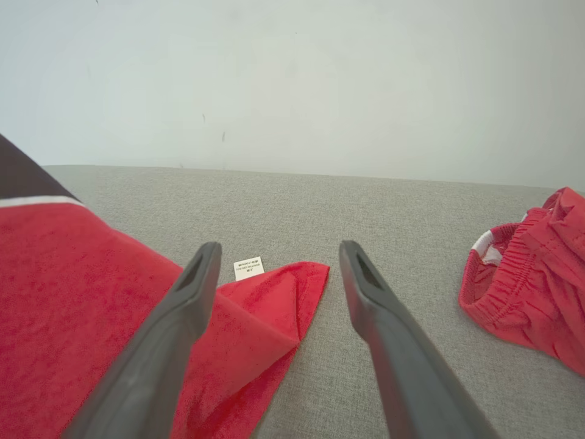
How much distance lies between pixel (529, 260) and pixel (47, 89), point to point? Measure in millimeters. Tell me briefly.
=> approx 851 mm
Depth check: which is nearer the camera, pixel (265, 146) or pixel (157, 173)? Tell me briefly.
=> It's pixel (157, 173).
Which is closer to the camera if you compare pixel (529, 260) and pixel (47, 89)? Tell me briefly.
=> Pixel (529, 260) is closer.
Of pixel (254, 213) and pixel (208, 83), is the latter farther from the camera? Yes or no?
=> yes
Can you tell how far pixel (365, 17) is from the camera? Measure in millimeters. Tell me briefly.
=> I'd say 422 mm.
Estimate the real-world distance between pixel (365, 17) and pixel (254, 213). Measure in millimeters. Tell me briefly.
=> approx 313 mm
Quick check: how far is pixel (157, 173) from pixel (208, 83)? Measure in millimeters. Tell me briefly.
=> Approximately 182 mm.
